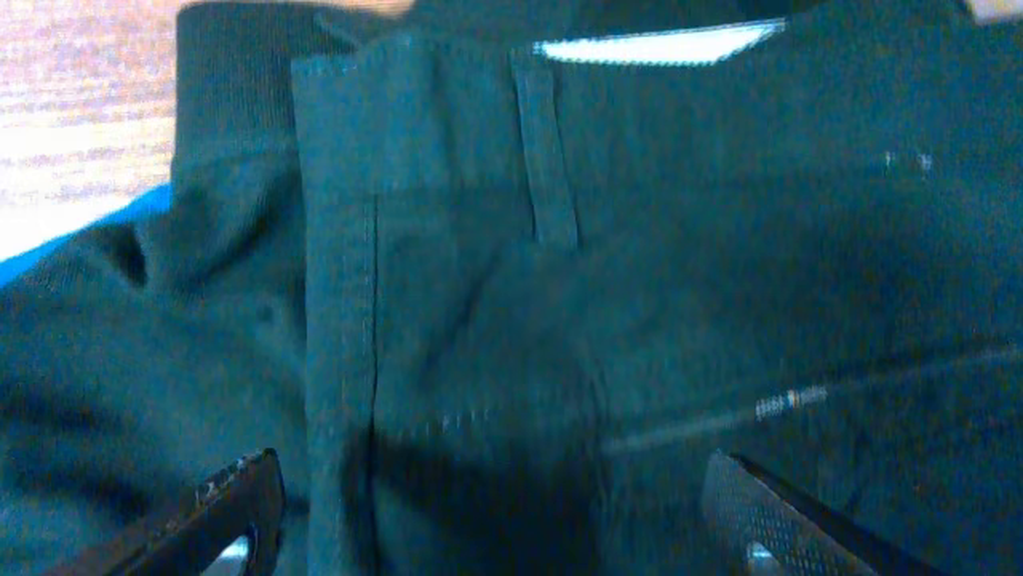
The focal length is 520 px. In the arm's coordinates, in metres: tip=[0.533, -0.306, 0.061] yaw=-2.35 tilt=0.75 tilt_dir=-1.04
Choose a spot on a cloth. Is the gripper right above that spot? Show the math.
Cloth: pixel (505, 272)
Where the gripper would land: (477, 469)
Offset right in the image ≈ 0.005 m
Offset up in the image ≈ 0.047 m
Image right, in the arm's axes = (cos(yaw), sin(yaw)) = (cos(-2.35), sin(-2.35)) = (-0.703, -0.711)
Image up, in the arm's axes = (-sin(yaw), cos(yaw)) = (0.711, -0.703)
Move = offset right * image right + offset up * image up = 0.005 * (-0.703, -0.711) + 0.047 * (0.711, -0.703) = (0.030, -0.037) m
Goal = tip + move = (0.533, -0.306) + (0.030, -0.037) = (0.563, -0.343) m
Length of the move = sqrt(0.030^2 + (-0.037)^2) = 0.048 m
Lined up (within 0.02 m)? 0.048 >= 0.02, so no
